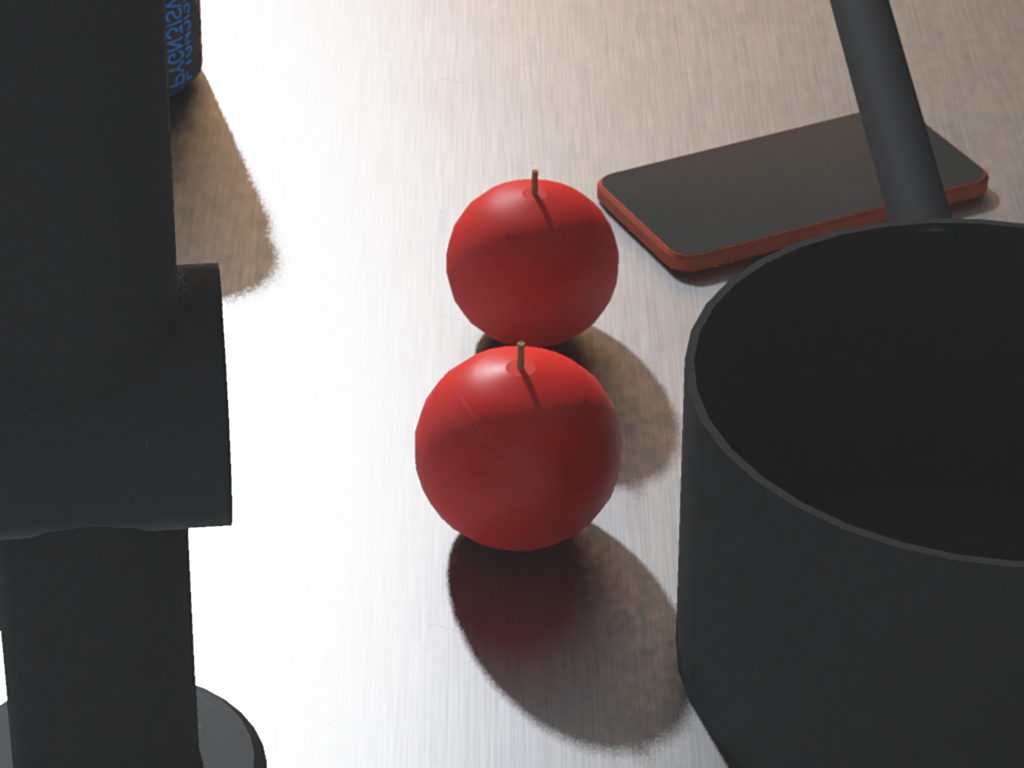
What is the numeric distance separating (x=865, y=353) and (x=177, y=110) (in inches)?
15.70

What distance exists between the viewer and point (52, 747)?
0.894m

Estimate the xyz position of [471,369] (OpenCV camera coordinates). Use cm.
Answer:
(-1.4, -0.5, 106.2)

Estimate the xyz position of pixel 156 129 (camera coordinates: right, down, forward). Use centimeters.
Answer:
(-9.1, -6.5, 78.1)

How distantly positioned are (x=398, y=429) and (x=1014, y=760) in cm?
30.4

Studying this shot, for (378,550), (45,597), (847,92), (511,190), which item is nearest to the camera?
(45,597)

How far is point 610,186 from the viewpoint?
1.282m

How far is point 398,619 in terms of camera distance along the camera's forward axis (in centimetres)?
104.9

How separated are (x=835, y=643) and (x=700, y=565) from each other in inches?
2.55

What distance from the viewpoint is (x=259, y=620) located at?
3.436 feet

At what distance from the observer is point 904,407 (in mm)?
1094

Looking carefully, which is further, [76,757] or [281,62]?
[281,62]

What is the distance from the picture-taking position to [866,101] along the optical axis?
111.0 centimetres

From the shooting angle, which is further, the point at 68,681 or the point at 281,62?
the point at 281,62

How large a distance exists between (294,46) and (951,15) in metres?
0.311

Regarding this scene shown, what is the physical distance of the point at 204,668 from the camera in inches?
40.36

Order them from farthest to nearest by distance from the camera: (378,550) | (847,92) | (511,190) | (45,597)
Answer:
1. (847,92)
2. (511,190)
3. (378,550)
4. (45,597)

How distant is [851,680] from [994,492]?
0.650ft

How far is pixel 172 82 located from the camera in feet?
4.415

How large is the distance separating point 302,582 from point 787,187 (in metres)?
0.328

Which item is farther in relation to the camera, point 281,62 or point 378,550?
point 281,62

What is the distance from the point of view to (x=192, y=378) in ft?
2.705

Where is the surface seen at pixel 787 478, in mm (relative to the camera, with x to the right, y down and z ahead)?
(99, 34, 1091)
